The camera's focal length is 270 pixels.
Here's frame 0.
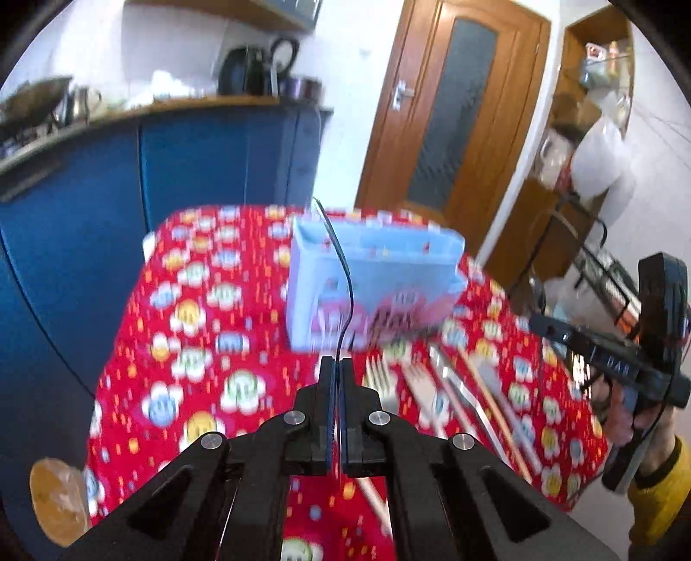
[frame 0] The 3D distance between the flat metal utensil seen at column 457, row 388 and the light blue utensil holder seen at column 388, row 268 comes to 6 in.
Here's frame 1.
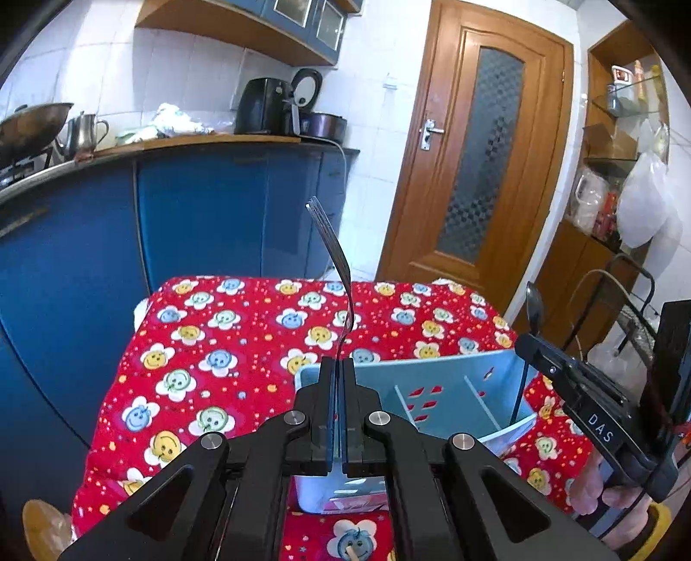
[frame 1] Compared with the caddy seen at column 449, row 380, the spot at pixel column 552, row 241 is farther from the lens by 34 in.
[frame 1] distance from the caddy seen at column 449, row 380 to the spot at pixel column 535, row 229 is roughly 58 in
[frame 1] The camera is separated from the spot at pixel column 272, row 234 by 38 in.
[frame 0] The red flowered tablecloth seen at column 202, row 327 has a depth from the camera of 10 in.
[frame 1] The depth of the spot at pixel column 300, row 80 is 42 in.
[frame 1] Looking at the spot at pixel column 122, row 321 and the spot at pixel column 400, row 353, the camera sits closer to the spot at pixel column 400, row 353.
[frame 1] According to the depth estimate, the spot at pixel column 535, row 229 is 45 in from the camera.
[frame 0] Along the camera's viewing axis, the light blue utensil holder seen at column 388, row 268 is 9 in out.
